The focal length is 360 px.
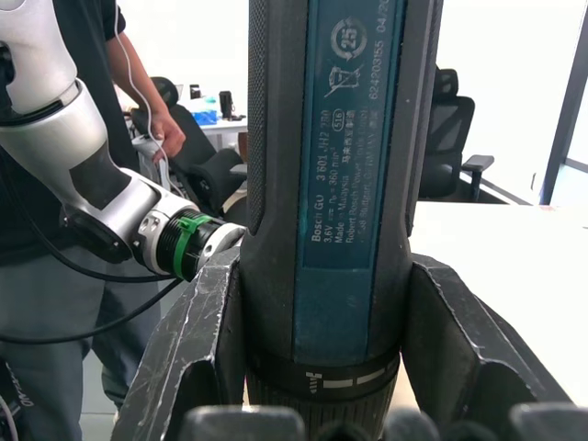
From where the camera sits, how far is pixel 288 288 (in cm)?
7.1

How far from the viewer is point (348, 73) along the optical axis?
0.197ft

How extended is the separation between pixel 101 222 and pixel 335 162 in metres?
0.248

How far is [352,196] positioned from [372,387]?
0.141ft

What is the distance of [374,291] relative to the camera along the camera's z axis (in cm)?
7.1

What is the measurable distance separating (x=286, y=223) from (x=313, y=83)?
0.025m

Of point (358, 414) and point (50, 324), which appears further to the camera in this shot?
point (50, 324)

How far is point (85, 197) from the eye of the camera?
257mm

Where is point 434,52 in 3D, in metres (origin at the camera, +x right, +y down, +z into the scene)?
(0.024, -0.030, 0.064)

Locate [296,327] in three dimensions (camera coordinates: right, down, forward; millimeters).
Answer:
(0, 22, 73)

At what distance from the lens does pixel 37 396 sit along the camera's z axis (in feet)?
1.884

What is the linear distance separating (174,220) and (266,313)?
21.2 centimetres

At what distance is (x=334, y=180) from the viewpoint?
0.064m

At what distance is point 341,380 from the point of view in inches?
2.98

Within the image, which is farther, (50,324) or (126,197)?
(50,324)

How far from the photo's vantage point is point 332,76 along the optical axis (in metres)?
0.060

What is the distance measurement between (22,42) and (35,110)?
0.037m

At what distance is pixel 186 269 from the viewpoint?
261 millimetres

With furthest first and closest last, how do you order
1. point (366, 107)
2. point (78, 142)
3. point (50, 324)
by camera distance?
point (50, 324) → point (78, 142) → point (366, 107)

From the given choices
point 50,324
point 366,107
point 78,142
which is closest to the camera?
point 366,107

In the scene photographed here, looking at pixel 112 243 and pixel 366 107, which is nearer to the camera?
pixel 366 107

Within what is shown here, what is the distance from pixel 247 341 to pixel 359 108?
0.177ft

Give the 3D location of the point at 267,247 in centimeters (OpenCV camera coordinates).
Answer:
(-0.5, 0.5, 7.0)
